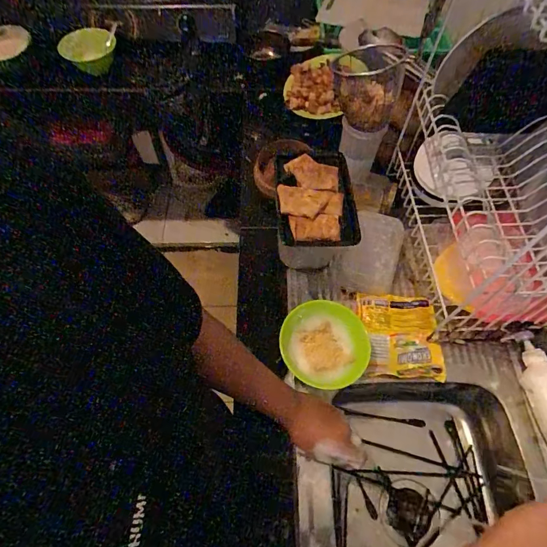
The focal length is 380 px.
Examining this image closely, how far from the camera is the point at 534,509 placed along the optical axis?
398mm

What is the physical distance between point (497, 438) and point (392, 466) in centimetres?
20.7

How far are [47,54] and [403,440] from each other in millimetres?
1374

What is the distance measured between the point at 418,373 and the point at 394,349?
58mm

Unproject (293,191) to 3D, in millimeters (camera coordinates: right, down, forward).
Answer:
(34, -141, 646)

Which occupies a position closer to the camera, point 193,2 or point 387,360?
point 387,360

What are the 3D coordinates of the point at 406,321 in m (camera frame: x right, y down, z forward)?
(0.257, 0.092, 0.726)

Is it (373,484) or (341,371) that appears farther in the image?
(373,484)

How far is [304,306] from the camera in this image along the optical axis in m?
0.681

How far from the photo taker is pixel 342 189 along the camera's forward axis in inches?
27.44

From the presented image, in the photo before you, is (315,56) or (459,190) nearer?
(459,190)

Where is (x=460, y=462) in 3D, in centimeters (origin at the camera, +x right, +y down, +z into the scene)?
(36.4, 36.8, 73.3)

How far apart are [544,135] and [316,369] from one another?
1.855 ft

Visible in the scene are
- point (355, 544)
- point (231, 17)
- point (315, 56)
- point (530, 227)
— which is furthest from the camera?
point (231, 17)

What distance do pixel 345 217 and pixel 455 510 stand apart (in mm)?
577

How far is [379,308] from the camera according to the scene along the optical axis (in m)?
0.737

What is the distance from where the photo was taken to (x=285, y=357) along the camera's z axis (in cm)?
62.3

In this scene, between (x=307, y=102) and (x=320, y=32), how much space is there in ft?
1.350

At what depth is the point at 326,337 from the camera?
0.681 m

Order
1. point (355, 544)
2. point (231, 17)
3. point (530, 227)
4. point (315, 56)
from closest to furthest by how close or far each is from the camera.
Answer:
point (530, 227) < point (355, 544) < point (315, 56) < point (231, 17)

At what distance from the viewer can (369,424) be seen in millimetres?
768

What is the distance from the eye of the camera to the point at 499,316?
25.37 inches

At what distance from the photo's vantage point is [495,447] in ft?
2.377
